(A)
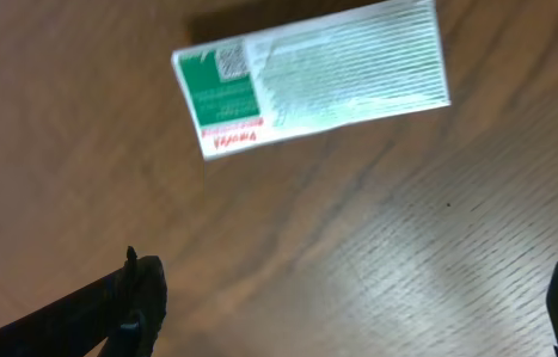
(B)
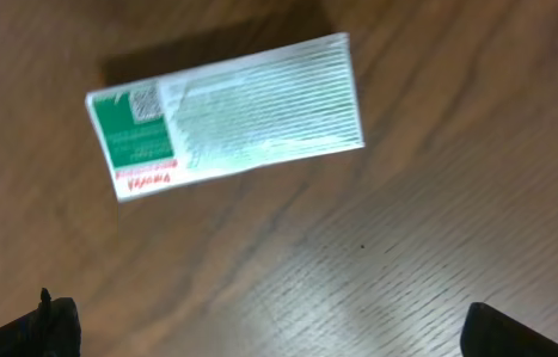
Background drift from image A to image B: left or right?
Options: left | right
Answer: left
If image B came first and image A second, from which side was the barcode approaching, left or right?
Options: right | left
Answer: left
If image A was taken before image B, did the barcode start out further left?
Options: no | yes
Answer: no
